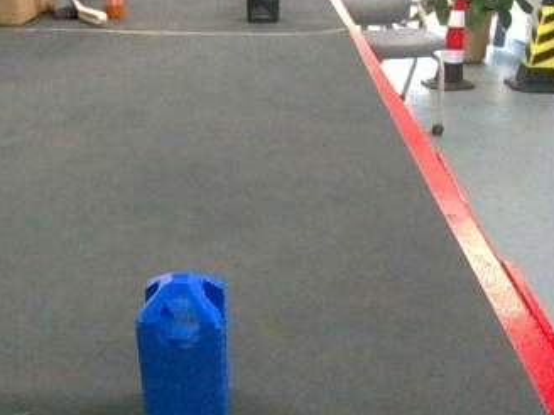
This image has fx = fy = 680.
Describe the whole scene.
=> A blue object with openings near its top stands on a large dark grey surface with a red border along the right. A few items, including a black container and something orange, sit at the far end. Beyond the border there is a grey chair, a plant and striped safety markers on a pale floor.
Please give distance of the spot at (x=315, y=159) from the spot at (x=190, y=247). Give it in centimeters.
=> Around 26.0cm.
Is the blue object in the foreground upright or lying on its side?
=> The blue object is standing upright.
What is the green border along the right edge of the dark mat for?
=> The border is red, not green.
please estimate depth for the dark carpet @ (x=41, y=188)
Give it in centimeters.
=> Around 72.1cm.
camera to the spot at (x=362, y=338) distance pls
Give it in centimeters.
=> Around 47.9cm.
